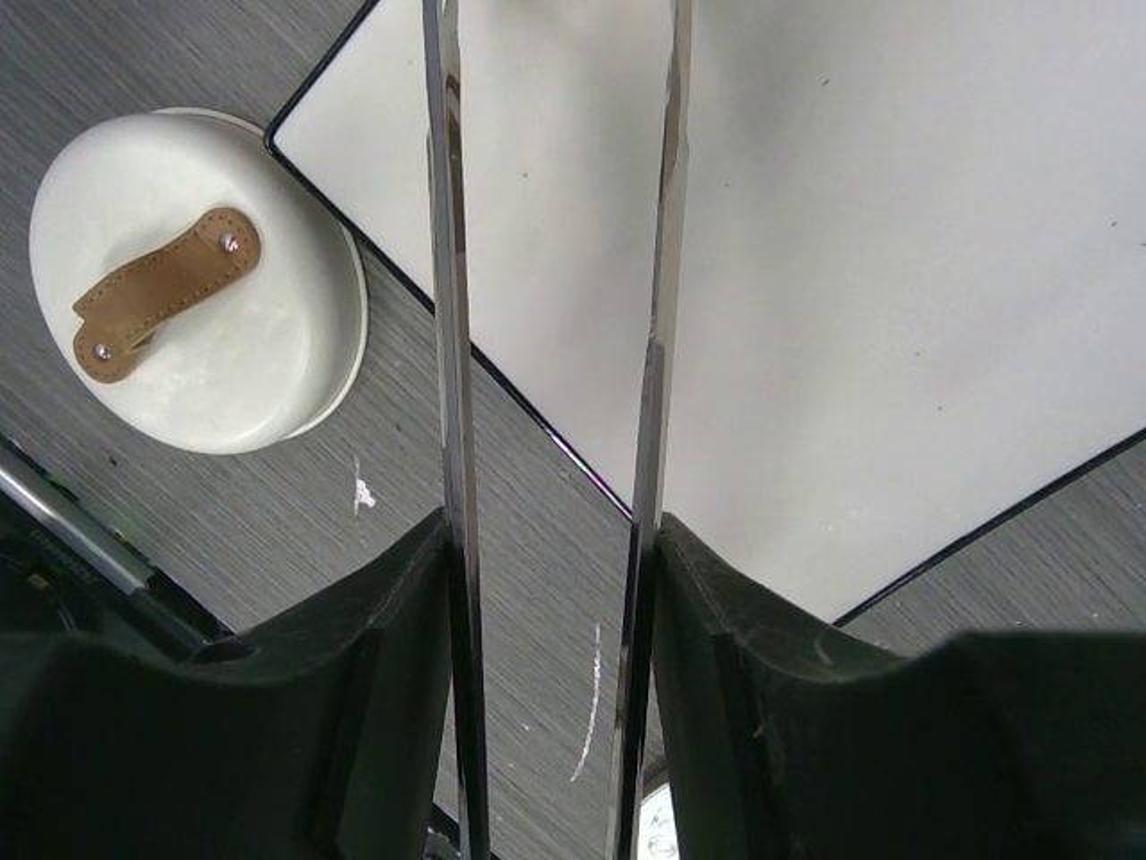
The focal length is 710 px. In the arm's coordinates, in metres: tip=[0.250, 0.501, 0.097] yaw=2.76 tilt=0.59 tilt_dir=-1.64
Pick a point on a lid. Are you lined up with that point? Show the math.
Lid: pixel (244, 368)
Spot straight below the gripper: (599, 433)
Offset right in the picture ≈ -0.110 m
Offset up in the picture ≈ 0.016 m
Picture right, in the arm's axes = (cos(yaw), sin(yaw)) = (cos(2.76), sin(2.76)) = (-0.928, 0.372)
Picture up, in the arm's axes = (-sin(yaw), cos(yaw)) = (-0.372, -0.928)
Move = offset right × picture right + offset up × picture up = -0.110 × (-0.928, 0.372) + 0.016 × (-0.372, -0.928) = (0.096, -0.056) m
New position = tip + move = (0.250, 0.501) + (0.096, -0.056) = (0.346, 0.445) m
Distance to move = √(0.096² + (-0.056)²) = 0.111 m
Lined up (within 0.02 m)? 0.111 ≥ 0.02, so no
